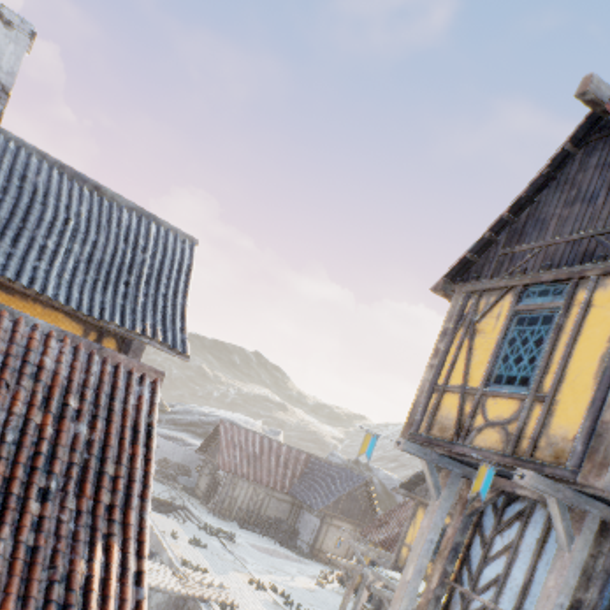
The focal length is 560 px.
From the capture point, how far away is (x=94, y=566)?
585cm

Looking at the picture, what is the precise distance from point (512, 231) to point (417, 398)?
11.0 ft

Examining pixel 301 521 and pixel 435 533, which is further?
pixel 301 521

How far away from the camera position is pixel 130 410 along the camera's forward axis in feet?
25.2

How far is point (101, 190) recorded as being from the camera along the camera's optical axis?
43.3 feet

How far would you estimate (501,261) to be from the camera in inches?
422

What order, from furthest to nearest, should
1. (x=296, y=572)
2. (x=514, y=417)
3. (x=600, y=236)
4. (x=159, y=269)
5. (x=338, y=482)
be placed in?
(x=338, y=482) → (x=296, y=572) → (x=159, y=269) → (x=600, y=236) → (x=514, y=417)

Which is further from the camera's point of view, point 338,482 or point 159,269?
point 338,482

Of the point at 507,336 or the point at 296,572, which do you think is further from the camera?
the point at 296,572

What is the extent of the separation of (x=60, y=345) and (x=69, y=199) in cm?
589

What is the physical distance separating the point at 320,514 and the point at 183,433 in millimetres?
22957

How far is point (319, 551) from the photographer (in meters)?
33.1

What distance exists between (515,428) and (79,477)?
6.13 metres

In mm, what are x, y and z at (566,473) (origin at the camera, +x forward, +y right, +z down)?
(7332, 3280, 2197)

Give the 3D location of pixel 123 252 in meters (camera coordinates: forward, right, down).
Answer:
(12.60, -4.10, -1.11)

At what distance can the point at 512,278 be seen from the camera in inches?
402

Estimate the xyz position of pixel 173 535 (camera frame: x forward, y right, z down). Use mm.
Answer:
(24641, -6232, 10925)

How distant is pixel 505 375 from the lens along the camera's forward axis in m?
9.12

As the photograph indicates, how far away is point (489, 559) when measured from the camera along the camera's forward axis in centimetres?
984

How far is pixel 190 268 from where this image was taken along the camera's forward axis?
1387cm

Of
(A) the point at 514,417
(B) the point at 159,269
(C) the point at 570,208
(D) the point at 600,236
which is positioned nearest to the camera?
(A) the point at 514,417

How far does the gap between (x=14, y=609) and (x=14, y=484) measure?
1402 millimetres

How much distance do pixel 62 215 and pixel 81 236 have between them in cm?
57
